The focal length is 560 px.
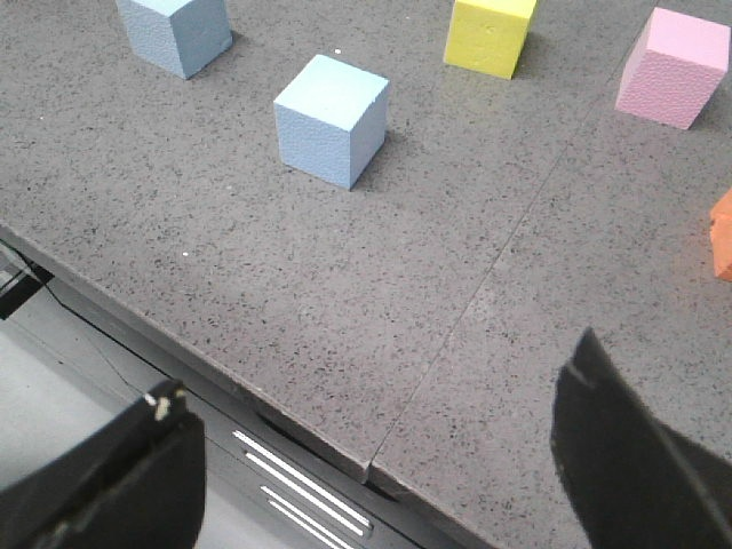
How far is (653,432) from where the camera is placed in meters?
0.09

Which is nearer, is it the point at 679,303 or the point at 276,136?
the point at 679,303

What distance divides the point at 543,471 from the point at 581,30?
1.370 ft

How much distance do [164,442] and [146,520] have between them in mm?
12

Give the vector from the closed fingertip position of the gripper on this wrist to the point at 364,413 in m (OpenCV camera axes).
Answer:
(-0.002, 0.055, 0.206)

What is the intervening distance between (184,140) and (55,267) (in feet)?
0.43

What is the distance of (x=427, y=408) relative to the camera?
1.069 feet

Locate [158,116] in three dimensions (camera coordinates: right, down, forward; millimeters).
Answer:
(-162, -115, 451)

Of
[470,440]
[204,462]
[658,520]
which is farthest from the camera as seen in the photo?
[470,440]

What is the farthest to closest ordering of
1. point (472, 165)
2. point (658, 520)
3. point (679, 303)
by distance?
point (472, 165), point (679, 303), point (658, 520)

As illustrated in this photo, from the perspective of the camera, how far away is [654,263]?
0.39 meters

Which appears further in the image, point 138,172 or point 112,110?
point 112,110

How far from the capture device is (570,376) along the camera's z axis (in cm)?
10.8

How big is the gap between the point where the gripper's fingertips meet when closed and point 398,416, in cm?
21.5

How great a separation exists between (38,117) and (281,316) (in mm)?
266

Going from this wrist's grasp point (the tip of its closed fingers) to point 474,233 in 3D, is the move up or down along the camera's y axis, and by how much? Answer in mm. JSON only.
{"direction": "up", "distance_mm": 51}

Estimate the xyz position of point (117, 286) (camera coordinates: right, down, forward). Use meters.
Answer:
(-0.157, 0.016, 0.362)

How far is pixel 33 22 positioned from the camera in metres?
0.51

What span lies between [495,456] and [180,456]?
0.24 metres

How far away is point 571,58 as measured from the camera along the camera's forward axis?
20.15 inches

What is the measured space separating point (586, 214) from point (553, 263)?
54 millimetres

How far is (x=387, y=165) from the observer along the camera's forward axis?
431 mm

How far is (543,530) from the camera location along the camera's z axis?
0.960ft

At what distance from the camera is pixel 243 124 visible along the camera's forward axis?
0.45 metres

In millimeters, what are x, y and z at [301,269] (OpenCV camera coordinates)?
(-41, 5, 375)

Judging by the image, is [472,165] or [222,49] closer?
[472,165]

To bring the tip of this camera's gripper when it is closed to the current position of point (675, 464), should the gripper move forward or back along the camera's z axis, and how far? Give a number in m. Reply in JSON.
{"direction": "back", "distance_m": 0.039}
